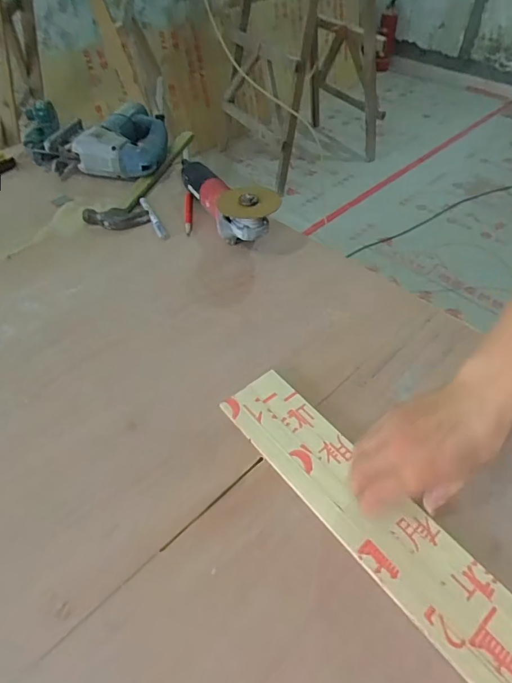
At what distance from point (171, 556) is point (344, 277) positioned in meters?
0.447

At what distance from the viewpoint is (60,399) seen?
52.0 centimetres

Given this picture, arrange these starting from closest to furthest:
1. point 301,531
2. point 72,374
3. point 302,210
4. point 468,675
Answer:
point 468,675, point 301,531, point 72,374, point 302,210

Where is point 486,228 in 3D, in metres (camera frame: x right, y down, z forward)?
(1.069, -0.523, 1.985)

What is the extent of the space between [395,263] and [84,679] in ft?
5.768

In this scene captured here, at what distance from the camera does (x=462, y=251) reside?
181.7 cm

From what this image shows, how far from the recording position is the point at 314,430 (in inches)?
18.98

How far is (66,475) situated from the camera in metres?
0.455

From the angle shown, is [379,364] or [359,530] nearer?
[359,530]

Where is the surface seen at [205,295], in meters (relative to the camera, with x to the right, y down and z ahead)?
(-0.076, -0.068, 0.637)

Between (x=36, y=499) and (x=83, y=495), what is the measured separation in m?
0.047

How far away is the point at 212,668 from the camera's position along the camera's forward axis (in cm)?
35.2

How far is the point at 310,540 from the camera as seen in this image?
41.9 cm

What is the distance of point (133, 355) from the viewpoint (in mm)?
562

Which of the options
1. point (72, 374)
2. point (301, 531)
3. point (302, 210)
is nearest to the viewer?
point (301, 531)

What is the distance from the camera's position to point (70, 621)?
37.2cm

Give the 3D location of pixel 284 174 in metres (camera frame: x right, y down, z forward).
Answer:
(0.132, -0.761, 1.947)

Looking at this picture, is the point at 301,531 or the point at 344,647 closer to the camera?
the point at 344,647

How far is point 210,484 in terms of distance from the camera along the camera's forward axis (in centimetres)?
44.9

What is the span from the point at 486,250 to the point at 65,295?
181.7 centimetres

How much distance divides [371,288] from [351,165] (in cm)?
185.1

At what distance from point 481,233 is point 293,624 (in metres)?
2.021

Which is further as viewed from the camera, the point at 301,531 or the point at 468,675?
the point at 301,531
